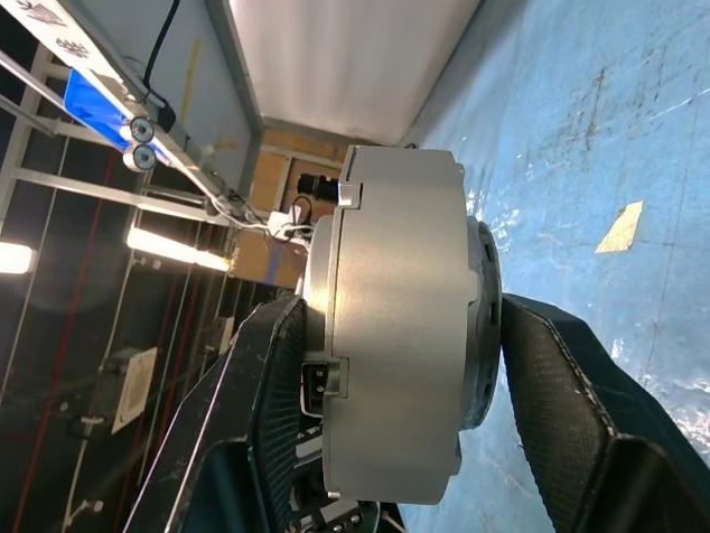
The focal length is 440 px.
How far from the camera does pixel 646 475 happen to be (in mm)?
59

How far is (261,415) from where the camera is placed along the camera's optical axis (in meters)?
0.06

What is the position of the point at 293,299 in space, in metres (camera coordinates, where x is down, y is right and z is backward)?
(0.007, -0.013, -0.094)

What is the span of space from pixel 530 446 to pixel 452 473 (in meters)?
0.02

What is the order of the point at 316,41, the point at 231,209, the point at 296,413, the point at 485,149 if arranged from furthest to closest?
the point at 231,209
the point at 316,41
the point at 485,149
the point at 296,413

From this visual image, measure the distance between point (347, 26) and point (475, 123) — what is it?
1.157 ft

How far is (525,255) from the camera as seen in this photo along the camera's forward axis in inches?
12.72

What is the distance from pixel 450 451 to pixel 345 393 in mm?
25

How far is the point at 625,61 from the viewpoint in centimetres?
25.9

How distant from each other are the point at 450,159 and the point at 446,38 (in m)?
0.74

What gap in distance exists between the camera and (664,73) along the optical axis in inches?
8.69

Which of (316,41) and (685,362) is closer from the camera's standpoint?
(685,362)

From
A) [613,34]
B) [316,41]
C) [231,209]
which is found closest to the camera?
[613,34]

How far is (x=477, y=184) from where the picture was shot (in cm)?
48.3

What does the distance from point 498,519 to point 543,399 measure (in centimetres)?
23.2

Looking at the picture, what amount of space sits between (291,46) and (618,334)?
2.671 ft

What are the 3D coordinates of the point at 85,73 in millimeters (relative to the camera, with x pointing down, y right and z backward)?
(-197, -274, -441)

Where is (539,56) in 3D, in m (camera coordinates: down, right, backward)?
(-0.189, 0.166, -0.396)

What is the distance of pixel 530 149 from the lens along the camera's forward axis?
0.36 meters

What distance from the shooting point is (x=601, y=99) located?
0.27 meters

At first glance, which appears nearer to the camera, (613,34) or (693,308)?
(693,308)

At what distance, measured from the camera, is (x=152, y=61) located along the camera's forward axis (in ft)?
1.59

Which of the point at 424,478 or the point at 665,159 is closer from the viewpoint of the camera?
the point at 424,478
